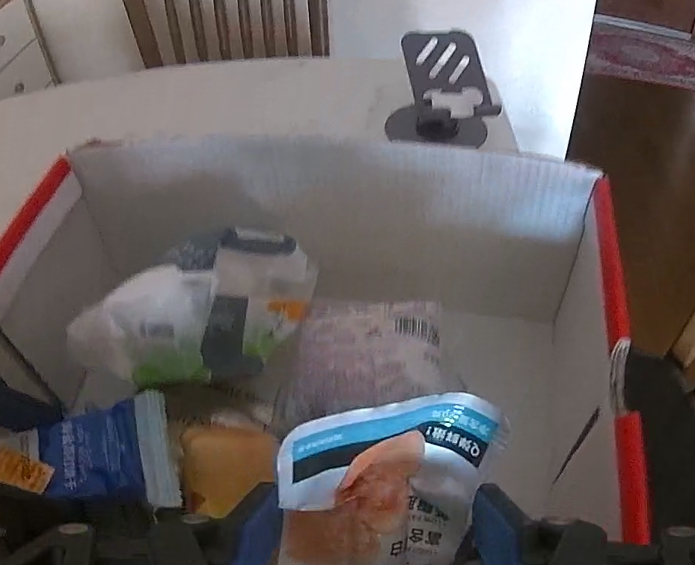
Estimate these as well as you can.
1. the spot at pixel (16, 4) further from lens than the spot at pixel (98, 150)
Yes
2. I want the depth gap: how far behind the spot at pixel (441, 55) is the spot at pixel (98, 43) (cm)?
Approx. 79.9 cm
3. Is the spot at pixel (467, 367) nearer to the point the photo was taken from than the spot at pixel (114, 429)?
No
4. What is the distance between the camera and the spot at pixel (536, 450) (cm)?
Approx. 25.4 cm
